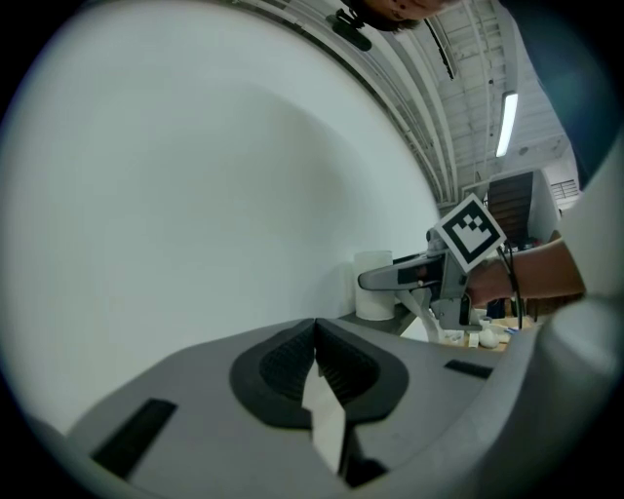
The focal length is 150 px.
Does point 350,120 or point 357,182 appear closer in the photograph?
point 357,182

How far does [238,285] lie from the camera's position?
141 millimetres

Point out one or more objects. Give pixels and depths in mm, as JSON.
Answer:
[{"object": "roll", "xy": [374, 305], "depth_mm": 199}]

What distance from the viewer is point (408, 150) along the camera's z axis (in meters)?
1.148

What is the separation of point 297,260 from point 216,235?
0.101 m

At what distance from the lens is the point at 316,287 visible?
0.671 feet

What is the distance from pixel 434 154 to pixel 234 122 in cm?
219.7

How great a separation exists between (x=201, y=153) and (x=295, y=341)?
0.210 meters

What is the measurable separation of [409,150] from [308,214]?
1.722 metres

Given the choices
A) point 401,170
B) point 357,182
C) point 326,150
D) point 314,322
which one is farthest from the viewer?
point 401,170

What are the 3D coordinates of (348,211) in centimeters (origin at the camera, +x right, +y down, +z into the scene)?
(7.0, -7.3, 28.2)

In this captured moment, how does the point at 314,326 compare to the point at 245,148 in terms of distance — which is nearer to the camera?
the point at 314,326

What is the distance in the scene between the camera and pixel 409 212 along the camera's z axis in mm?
616

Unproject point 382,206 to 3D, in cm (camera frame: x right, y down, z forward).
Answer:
(20.6, -12.6, 40.3)

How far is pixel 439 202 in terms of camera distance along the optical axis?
7.949ft

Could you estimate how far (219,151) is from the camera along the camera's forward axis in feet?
0.468

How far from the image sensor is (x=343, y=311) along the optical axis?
9.12 inches

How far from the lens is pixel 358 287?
0.714ft
